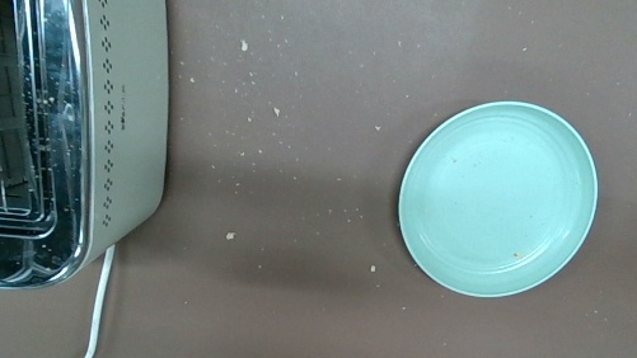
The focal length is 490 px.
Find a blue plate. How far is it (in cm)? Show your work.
Position in the image: (501, 189)
Opposite edges: (399, 199), (595, 199)
Size in the image = 595 - 399 = 196 px
Actual size ≈ 19.7 cm
Depth = focal length × actual size / size in the image = 490 × 19.7 / 196 = 49.2 cm
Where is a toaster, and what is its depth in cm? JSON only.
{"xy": [55, 78], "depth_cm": 28.2}
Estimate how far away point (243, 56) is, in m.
0.455
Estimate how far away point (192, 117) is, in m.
0.468
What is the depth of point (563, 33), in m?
0.462
